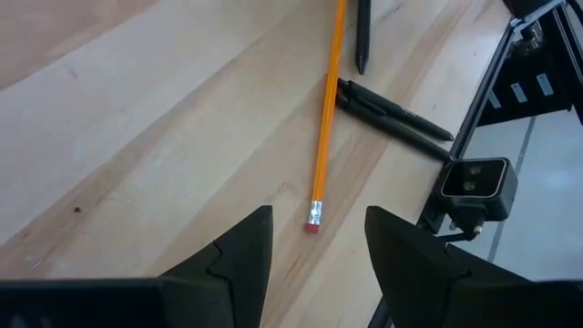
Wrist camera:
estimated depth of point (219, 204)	15.9 cm
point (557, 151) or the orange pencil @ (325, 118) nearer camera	The orange pencil @ (325, 118)
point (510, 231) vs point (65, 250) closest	Point (65, 250)
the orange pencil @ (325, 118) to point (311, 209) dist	6.2 cm
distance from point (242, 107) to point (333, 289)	13.3 cm
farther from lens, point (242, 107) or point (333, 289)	Point (333, 289)
